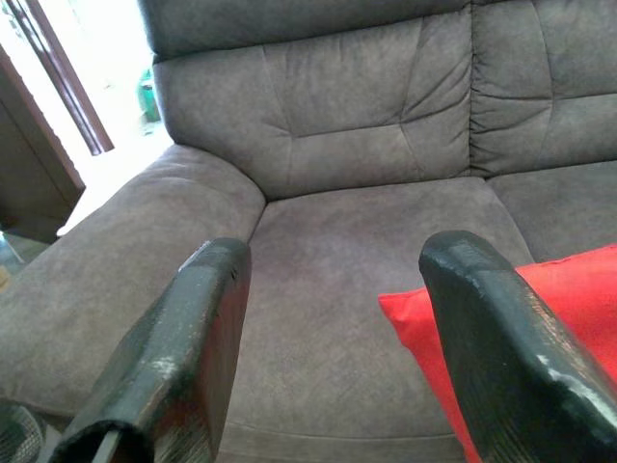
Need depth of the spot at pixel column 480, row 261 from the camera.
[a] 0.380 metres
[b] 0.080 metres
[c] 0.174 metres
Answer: b
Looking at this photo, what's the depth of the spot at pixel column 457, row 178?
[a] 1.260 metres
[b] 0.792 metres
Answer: b
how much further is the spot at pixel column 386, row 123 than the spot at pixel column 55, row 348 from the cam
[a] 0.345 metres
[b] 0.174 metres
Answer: a
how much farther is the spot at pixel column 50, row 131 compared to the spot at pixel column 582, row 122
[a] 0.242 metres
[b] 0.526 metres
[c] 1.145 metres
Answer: b
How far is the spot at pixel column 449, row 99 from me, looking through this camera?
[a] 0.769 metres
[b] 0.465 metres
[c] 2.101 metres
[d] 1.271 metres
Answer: a
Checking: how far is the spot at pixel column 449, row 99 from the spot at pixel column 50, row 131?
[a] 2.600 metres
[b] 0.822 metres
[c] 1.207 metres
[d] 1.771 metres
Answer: c
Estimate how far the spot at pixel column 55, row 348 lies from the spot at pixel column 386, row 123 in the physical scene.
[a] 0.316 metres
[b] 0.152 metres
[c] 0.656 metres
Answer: c
